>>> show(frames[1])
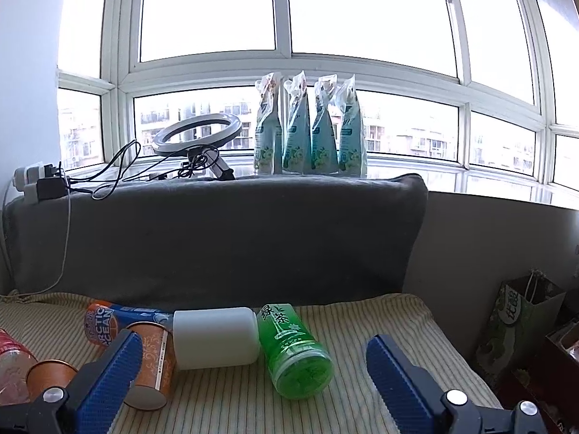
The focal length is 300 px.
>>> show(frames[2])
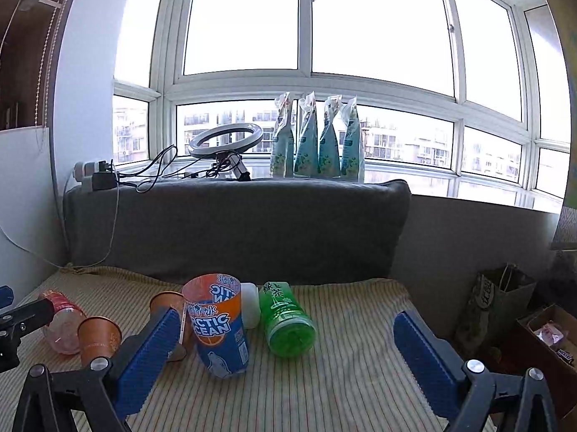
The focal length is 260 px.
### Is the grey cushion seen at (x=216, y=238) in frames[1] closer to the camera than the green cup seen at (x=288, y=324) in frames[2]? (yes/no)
No.

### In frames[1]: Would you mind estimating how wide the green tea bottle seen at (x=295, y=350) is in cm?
5.9

